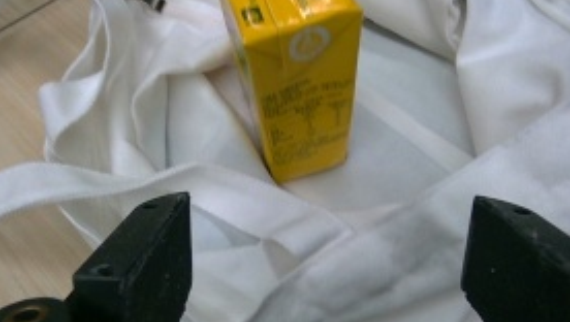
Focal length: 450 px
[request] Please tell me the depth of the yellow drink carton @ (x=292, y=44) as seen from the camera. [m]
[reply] 0.149 meters.
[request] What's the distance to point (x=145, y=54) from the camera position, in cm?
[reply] 25.7 centimeters.
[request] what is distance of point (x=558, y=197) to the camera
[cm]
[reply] 15.5 centimeters.
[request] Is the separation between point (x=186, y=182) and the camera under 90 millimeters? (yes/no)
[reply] No.
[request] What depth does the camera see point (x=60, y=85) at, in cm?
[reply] 19.9 centimeters.
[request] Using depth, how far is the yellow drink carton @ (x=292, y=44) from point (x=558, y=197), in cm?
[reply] 10.6 centimeters.
